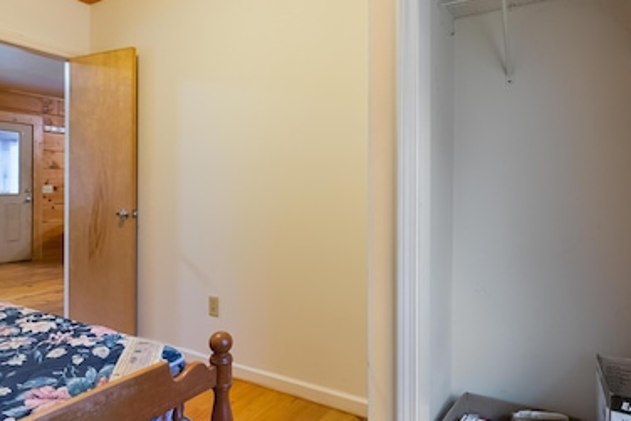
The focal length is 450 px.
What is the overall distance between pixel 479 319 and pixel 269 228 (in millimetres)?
1057

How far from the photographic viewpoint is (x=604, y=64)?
159cm

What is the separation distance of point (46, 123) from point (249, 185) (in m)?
4.92

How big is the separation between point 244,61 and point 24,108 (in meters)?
4.74

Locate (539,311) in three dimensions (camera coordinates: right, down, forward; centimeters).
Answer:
(78, 35, 171)

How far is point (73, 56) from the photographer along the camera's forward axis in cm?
282

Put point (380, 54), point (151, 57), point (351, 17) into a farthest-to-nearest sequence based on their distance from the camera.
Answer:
point (151, 57) → point (351, 17) → point (380, 54)

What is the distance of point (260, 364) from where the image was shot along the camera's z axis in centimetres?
241

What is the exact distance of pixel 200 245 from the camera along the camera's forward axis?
253cm

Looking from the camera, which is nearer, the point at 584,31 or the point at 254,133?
the point at 584,31

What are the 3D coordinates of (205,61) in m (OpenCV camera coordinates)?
(-0.62, -0.84, 2.45)

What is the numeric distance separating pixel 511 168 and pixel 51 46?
2734 mm

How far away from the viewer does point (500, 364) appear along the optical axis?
1.77 metres

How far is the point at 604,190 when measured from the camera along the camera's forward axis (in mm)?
1614

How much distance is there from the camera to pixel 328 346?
2.22 m

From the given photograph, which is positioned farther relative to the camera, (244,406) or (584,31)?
(244,406)

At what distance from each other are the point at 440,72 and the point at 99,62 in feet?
7.16

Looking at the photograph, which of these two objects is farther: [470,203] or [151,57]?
[151,57]

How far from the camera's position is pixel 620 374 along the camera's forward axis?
5.08ft

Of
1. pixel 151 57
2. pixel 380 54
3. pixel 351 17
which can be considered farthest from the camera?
pixel 151 57

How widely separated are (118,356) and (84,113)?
2.19 m

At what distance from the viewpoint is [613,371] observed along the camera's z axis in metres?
1.56

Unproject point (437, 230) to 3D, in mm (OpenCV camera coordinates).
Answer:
(386, 62, 1521)
